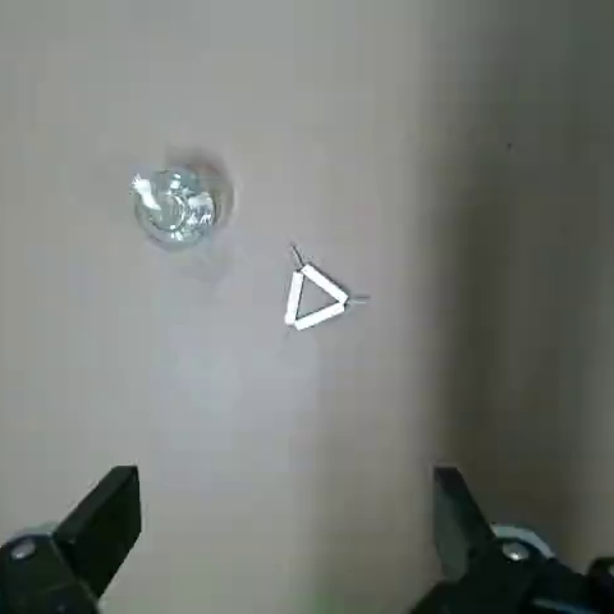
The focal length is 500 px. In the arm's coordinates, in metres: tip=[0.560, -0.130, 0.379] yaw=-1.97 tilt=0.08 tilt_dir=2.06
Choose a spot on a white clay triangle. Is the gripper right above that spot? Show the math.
White clay triangle: pixel (314, 299)
Spot straight below the gripper: (332, 293)
Gap right in the picture ≈ -0.021 m
Gap up in the picture ≈ -0.008 m
Picture right, in the arm's axes = (cos(yaw), sin(yaw)) = (cos(-1.97), sin(-1.97)) = (-0.389, -0.921)
Picture up, in the arm's axes = (-sin(yaw), cos(yaw)) = (0.921, -0.389)
Move = gap right · picture right + gap up · picture up = -0.021 · (-0.389, -0.921) + (-0.008) · (0.921, -0.389) = (0.001, 0.022) m
Goal = tip + move = (0.560, -0.130) + (0.001, 0.022) = (0.561, -0.108) m
Length of the move = √(0.001² + 0.022²) = 0.022 m
Lined up (within 0.02 m)? 0.022 ≥ 0.02, so no
